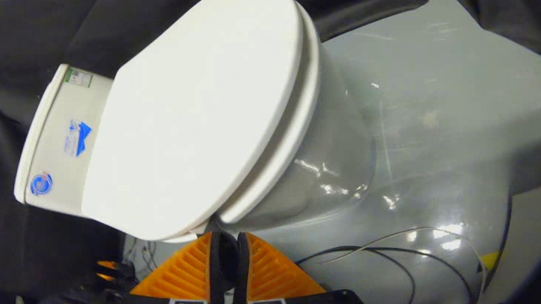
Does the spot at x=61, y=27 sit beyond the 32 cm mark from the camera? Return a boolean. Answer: true
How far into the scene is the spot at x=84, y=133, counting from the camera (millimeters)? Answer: I'd estimate 411 mm.
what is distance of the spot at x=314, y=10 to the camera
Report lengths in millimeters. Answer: Estimated at 537 mm.
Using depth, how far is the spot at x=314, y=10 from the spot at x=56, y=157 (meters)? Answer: Approximately 0.73 m.
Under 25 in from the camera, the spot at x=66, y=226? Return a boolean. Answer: false
